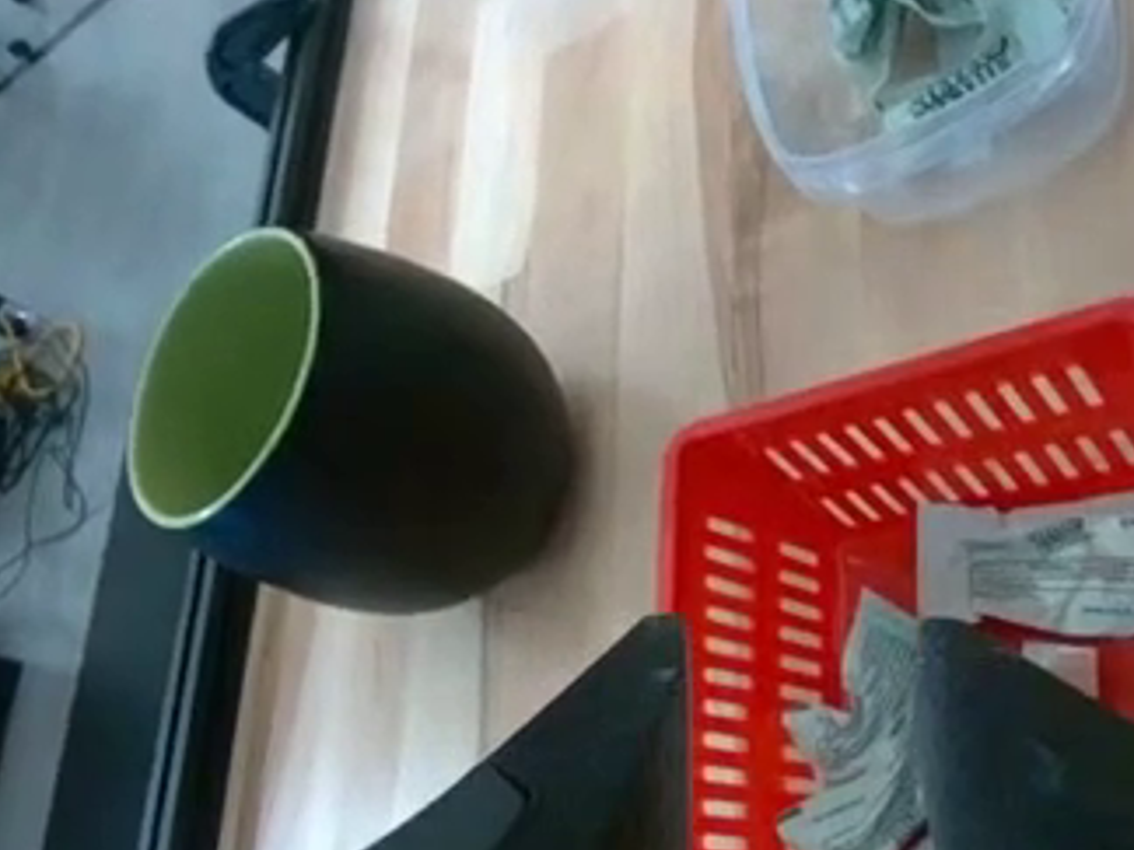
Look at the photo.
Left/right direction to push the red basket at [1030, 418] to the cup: left.
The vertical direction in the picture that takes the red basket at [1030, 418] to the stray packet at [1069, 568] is down.
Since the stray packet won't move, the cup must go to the right in the image to meet it.
